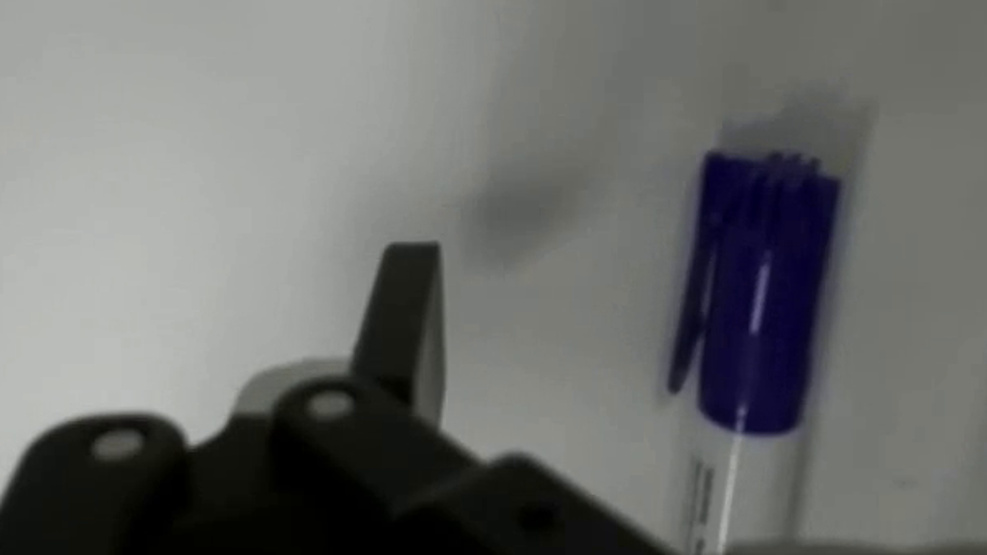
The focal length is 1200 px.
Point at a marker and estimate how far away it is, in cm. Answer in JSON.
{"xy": [768, 196], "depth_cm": 16.3}
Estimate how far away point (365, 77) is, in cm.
17.3
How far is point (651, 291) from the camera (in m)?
0.18
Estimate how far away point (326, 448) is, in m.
0.11
